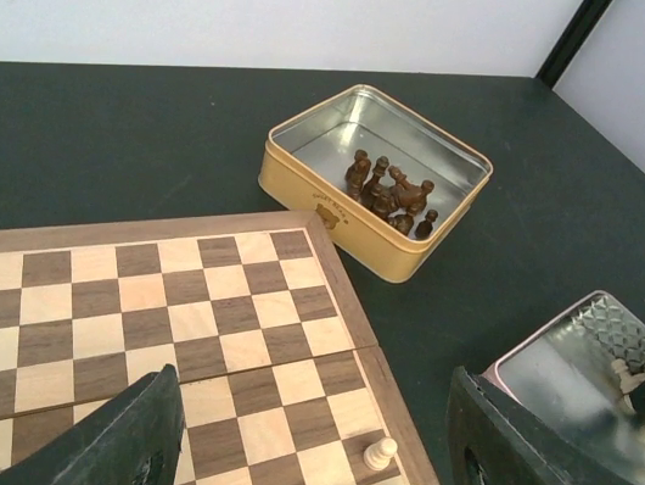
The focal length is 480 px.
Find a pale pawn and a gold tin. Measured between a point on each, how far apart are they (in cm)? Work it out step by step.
Pale pawn: pixel (377, 456), depth ≈ 28.7 cm
Gold tin: pixel (309, 149), depth ≈ 53.1 cm
Gap in the image plane ≈ 23.3 cm
Depth gap = 53.1 - 28.7 = 24.4 cm
Total distance = √(gap in the image plane² + depth gap²) = √(23.3² + 24.4²) = 33.7 cm
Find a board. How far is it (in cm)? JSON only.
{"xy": [278, 438], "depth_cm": 29.4}
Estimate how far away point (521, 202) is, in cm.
56.9
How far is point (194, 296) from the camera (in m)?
0.347
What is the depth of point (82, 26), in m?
0.544
